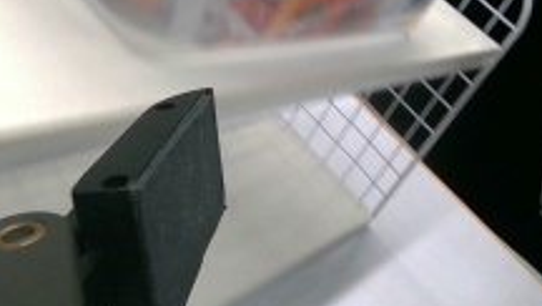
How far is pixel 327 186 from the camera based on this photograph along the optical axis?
0.48 m

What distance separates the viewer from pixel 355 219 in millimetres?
465

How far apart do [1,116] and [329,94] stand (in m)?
0.13

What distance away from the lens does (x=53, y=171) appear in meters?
0.38

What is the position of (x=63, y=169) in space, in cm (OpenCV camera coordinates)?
(-13.5, 1.1, 38.5)

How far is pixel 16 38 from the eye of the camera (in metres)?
0.17

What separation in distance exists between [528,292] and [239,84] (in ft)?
1.46

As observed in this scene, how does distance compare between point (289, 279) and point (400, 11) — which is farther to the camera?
point (289, 279)

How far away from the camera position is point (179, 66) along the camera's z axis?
18.7 centimetres

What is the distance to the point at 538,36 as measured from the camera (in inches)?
44.73

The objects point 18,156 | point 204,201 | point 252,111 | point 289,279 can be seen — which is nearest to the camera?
point 204,201

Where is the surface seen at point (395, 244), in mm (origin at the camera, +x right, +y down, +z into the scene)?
(114, 83, 486)

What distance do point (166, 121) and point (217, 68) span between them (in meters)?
0.10

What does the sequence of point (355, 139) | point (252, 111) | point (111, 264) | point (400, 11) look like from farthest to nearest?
point (355, 139)
point (400, 11)
point (252, 111)
point (111, 264)

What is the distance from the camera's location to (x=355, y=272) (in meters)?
0.44

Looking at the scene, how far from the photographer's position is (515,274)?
526mm

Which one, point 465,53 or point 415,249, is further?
point 415,249

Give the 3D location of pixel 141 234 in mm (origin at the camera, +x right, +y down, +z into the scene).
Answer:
(-18, 11, 80)

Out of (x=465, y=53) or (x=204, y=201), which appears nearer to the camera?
(x=204, y=201)

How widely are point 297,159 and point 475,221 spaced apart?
0.720ft

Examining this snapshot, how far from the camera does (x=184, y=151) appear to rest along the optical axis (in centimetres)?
9.5

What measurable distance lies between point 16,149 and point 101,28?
5.6cm

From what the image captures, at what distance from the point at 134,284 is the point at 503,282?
1.653ft
